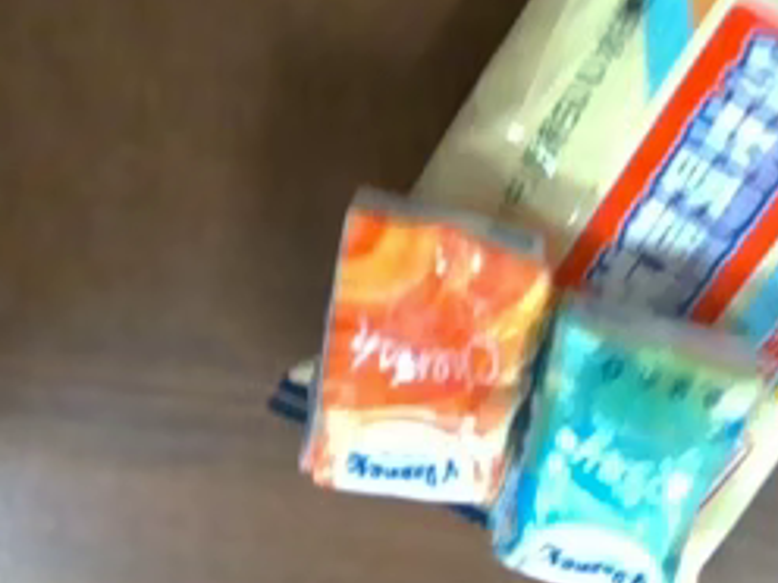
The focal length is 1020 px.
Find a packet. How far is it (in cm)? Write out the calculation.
Position in the image: (440, 277)
Edges: (405, 498), (454, 217)
Apparent size = √((454 - 405)² + (498 - 217)²) = 285 px
True size ≈ 7.5 cm
Distance = focal length × true size / apparent size = 1020 × 7.5 / 285 = 26.8 cm
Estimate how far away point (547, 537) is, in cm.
26.0
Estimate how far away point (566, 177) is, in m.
0.260
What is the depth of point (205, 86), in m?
0.292
